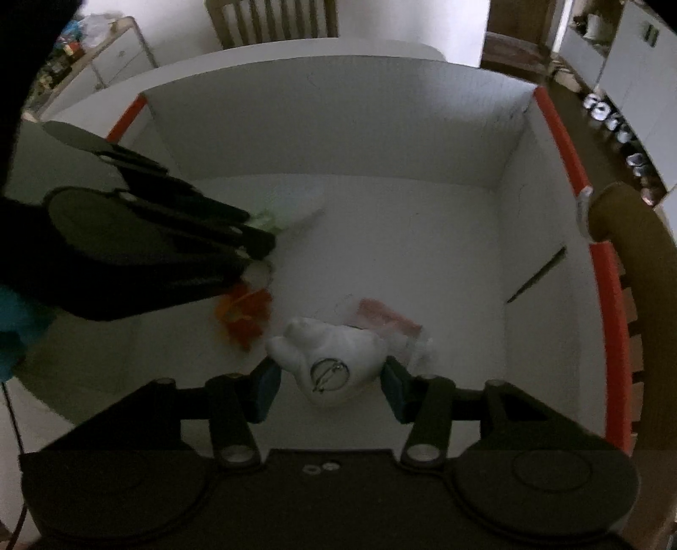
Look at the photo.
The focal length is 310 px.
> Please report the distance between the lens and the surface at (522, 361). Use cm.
15.6
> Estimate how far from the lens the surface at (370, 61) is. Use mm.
151
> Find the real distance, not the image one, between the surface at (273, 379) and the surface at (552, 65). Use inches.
108.6
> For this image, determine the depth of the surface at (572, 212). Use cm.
11.2
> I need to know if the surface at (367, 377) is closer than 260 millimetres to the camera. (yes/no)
Yes.
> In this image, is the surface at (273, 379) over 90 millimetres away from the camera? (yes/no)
Yes.
